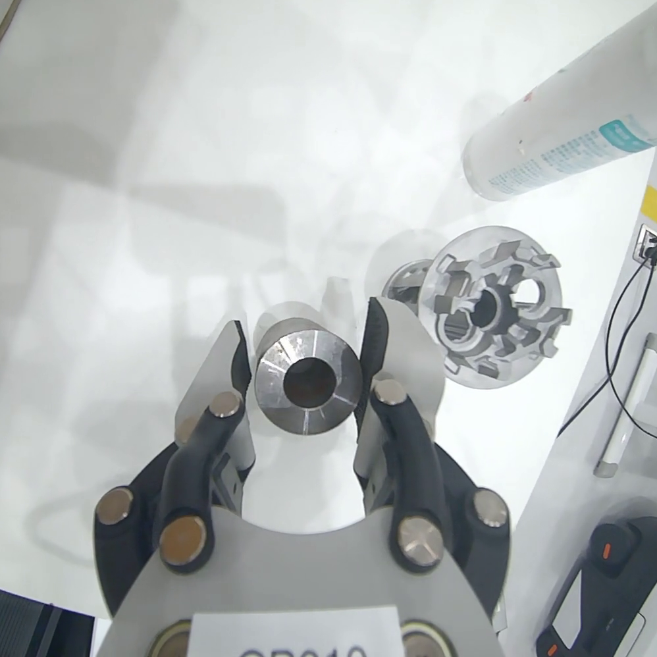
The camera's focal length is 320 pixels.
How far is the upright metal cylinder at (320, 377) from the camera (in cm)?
9.9
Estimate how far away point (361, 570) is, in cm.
5.4
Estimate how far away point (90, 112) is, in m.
0.133
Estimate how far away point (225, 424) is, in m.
0.082
